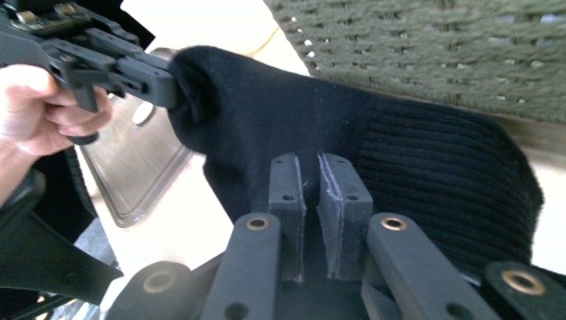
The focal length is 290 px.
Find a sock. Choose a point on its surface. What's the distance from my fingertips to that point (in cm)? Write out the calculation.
Where the fingertips would meet: pixel (305, 175), depth ≈ 11.2 cm
Sock: pixel (441, 164), depth ≈ 10.1 cm
Ahead = object depth - fingertip depth = 10.1 - 11.2 = -1.1 cm
Right of the fingertips ≈ 4.6 cm
Down from the fingertips ≈ -0.5 cm
Distance = √(ahead² + right² + down²) = √((-1.1)² + 4.6² + (-0.5)²) = 4.8 cm
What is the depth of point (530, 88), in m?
0.126
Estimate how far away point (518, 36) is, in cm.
11.1
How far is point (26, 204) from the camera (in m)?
0.366
